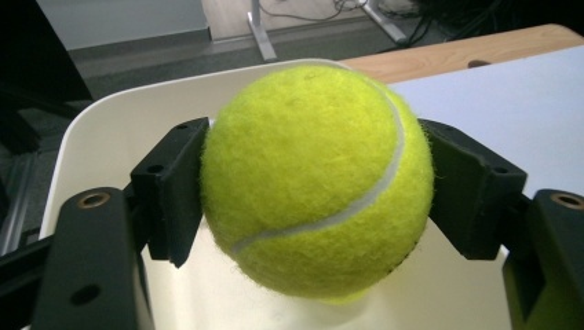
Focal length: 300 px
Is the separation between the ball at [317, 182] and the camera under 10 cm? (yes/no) Yes.
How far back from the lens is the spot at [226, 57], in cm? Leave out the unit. 158.1
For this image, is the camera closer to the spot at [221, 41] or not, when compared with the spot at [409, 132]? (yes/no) No.
